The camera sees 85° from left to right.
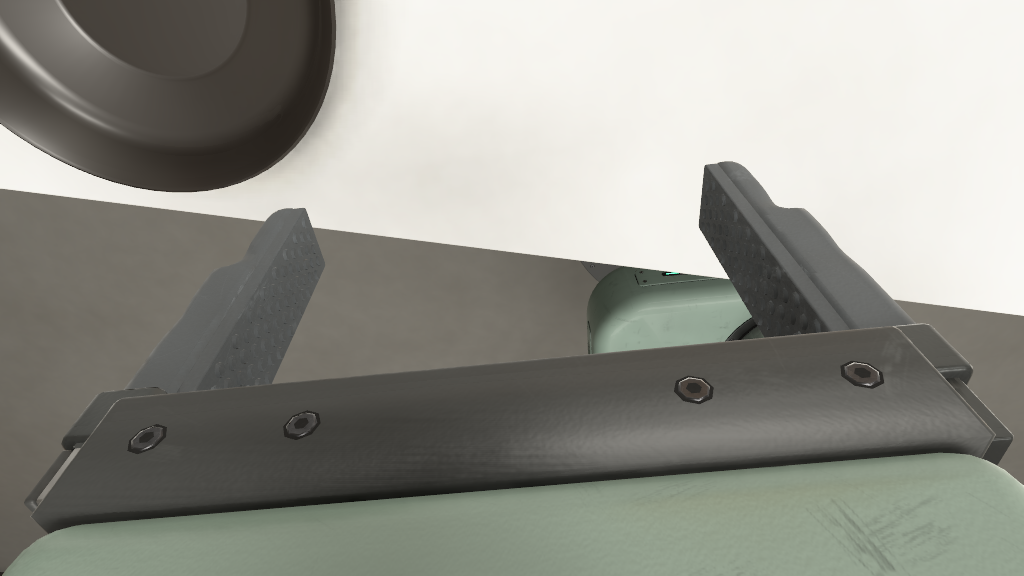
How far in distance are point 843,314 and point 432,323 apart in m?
1.390

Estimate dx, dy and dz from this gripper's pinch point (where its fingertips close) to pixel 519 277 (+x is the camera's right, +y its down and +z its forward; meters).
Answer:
(0.020, -0.005, 1.220)

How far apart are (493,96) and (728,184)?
24.4 centimetres

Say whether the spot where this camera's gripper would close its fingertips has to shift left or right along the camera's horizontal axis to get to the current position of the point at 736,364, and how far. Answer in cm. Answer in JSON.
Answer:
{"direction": "right", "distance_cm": 3.1}

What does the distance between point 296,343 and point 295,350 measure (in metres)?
0.026

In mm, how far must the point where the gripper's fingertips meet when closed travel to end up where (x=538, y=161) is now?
231

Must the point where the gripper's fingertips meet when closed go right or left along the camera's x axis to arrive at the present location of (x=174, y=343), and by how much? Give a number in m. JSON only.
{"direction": "left", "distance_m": 0.065}

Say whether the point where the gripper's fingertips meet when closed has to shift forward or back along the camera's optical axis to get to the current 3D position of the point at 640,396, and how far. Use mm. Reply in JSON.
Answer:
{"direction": "back", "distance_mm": 92}

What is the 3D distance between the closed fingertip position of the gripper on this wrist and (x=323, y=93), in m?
0.198

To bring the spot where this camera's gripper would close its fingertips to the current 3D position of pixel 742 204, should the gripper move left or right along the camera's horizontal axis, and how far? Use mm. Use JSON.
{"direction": "right", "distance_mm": 57}

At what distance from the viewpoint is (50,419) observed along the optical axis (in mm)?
1635

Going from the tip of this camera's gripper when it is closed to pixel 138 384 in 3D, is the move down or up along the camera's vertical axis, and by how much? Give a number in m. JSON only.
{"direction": "down", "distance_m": 0.038}

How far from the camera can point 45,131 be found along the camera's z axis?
32.6cm

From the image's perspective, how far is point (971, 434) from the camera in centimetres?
6.2

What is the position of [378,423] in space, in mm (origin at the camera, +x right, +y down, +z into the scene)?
(-17, 17, 72)

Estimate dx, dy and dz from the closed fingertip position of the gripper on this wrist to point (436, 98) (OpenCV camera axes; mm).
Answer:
(-46, -99, 194)

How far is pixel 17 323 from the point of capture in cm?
143.1

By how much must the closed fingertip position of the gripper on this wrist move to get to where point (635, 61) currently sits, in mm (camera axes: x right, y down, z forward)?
(78, -119, 184)

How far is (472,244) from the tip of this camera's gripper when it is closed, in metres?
0.259

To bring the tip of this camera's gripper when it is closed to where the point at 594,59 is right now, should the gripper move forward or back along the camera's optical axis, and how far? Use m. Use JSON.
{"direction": "forward", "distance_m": 0.183}
